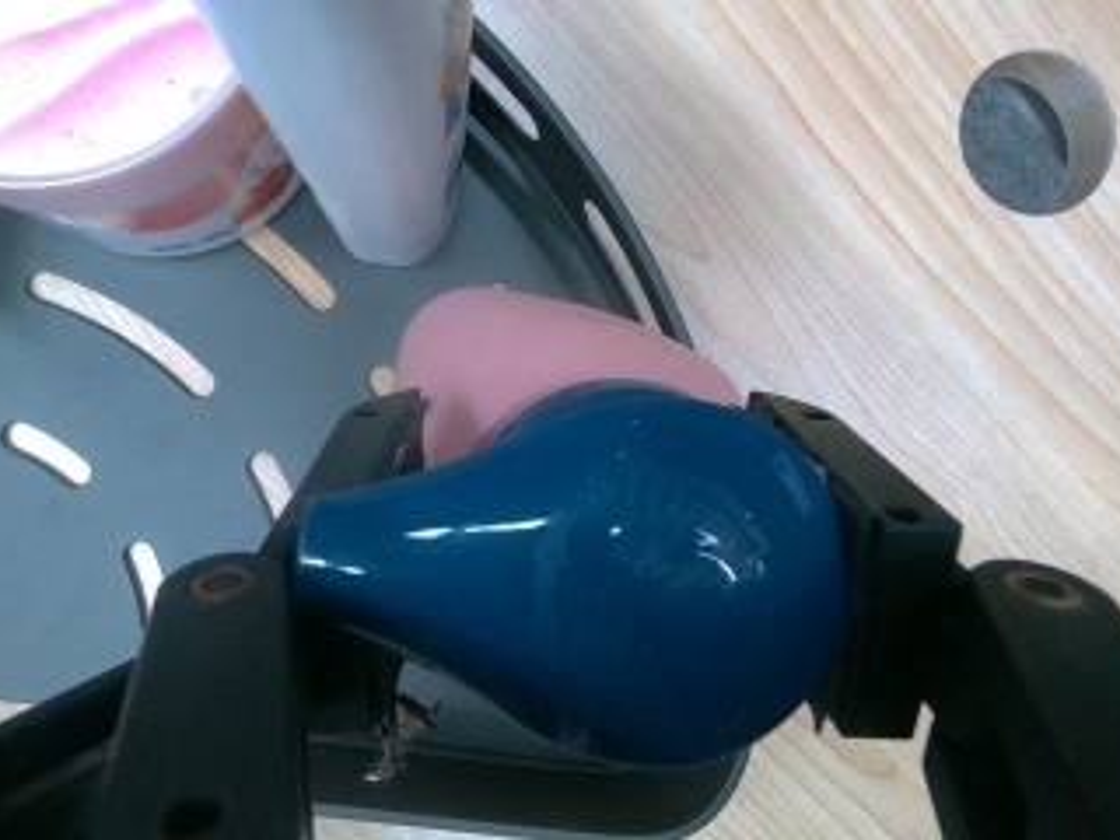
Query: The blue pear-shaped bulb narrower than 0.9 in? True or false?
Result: False.
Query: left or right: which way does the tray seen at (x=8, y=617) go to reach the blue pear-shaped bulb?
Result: Right.
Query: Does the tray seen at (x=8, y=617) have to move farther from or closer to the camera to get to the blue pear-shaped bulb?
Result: Closer.
